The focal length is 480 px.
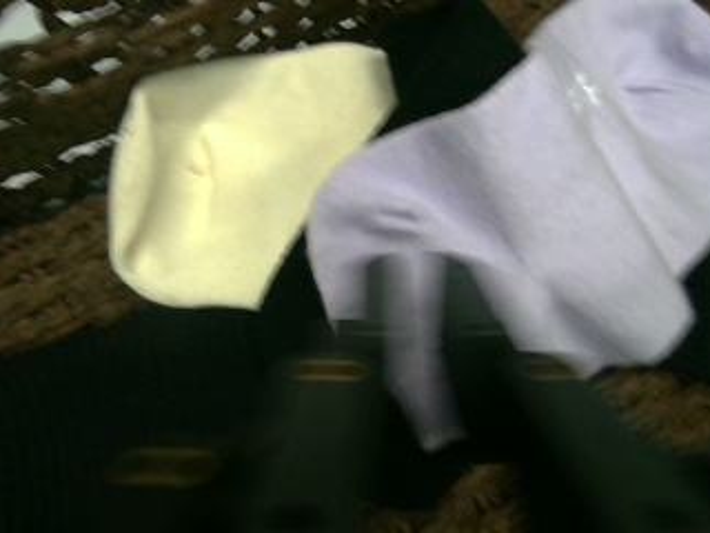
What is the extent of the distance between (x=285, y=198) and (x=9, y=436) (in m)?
0.097

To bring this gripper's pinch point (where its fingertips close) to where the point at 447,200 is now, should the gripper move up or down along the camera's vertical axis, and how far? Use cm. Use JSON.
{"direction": "up", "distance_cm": 2.0}

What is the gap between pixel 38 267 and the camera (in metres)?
0.147

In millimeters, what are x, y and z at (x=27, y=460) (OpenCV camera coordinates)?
(-84, 50, 124)

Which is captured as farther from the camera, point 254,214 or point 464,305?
point 254,214

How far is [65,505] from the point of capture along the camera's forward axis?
0.394 feet

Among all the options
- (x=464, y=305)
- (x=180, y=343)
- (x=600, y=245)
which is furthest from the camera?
(x=180, y=343)

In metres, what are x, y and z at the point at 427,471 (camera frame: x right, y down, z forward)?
(0.017, 0.049, 0.114)

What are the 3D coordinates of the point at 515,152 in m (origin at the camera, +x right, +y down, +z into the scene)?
(0.031, -0.022, 0.093)

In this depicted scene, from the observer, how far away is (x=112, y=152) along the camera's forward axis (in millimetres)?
156

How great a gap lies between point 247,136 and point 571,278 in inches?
3.97

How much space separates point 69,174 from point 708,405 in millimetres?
214

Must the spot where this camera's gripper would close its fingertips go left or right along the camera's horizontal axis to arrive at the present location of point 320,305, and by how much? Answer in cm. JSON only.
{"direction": "left", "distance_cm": 2.0}

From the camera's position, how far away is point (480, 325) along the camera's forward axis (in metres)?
0.081

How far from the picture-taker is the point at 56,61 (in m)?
0.115

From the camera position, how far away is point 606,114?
0.144 meters

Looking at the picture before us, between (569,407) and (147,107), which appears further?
(147,107)

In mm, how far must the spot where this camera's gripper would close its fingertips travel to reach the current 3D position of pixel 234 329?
52

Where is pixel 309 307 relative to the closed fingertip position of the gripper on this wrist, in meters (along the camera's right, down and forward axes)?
(-0.024, 0.004, 0.011)

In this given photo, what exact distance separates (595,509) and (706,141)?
6.18 inches

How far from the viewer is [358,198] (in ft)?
0.321

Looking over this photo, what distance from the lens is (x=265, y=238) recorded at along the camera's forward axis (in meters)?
0.141

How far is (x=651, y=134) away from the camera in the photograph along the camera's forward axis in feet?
0.517

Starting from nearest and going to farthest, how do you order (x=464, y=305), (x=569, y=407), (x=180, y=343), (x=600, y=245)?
1. (x=569, y=407)
2. (x=464, y=305)
3. (x=600, y=245)
4. (x=180, y=343)

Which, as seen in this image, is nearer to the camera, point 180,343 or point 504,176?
point 504,176

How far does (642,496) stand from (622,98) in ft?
0.498

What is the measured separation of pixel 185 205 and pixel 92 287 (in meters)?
0.040
